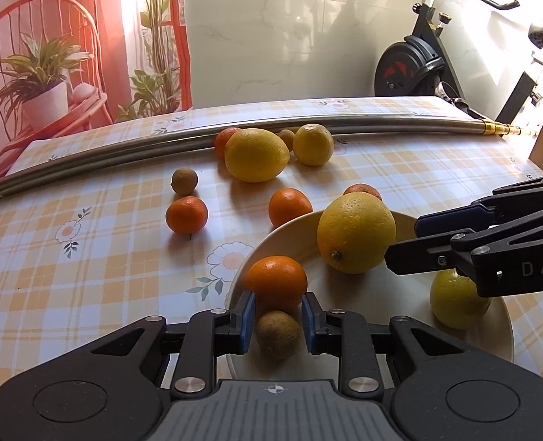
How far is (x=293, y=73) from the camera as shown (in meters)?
1.36

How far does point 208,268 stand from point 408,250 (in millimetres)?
145

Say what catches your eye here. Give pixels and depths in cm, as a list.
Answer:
- greenish-yellow lemon [455, 301]: 15.6 cm
- small orange mandarin [277, 281]: 16.6 cm
- round cream plate [380, 317]: 18.5 cm
- small brown round fruit [278, 334]: 15.3 cm

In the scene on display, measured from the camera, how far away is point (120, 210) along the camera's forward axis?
10.58 inches

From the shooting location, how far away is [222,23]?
1099 mm

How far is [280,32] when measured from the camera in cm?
120.0

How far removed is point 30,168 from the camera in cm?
28.9

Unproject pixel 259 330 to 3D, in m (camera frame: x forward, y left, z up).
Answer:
(0.156, 0.007, -0.061)

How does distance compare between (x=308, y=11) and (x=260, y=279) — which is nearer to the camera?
(x=260, y=279)

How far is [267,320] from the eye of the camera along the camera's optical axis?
15.7 cm

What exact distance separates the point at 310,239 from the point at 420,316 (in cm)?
10.1

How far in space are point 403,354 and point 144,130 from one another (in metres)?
0.44

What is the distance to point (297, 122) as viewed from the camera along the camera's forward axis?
35.5 cm

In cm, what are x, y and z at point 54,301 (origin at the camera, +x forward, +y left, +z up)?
(18.8, 18.0, -6.5)

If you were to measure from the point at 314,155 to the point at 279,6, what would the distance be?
1.23 meters

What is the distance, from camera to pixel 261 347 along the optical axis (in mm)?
162

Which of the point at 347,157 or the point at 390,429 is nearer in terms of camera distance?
the point at 390,429

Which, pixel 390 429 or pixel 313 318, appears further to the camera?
pixel 313 318
